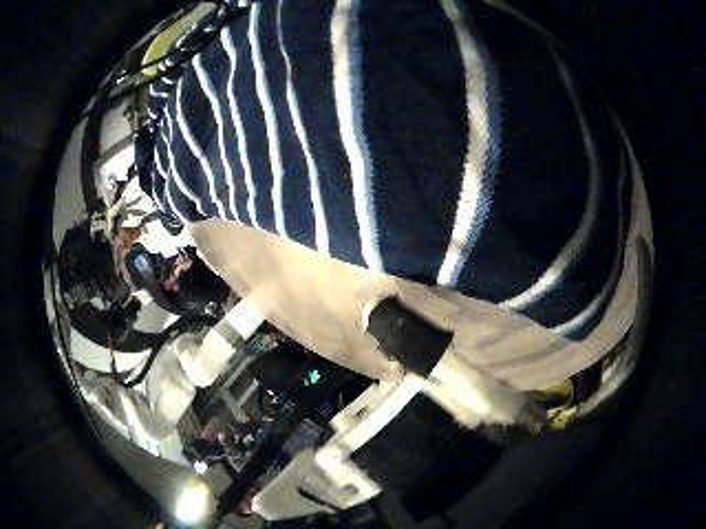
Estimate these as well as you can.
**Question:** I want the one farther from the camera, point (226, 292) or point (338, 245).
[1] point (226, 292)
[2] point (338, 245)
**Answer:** [1]

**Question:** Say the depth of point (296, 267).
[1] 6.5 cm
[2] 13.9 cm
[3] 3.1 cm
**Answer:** [2]

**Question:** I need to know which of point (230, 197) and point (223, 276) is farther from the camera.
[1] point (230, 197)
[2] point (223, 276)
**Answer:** [2]

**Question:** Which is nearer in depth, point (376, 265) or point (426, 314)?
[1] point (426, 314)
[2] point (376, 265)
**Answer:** [2]

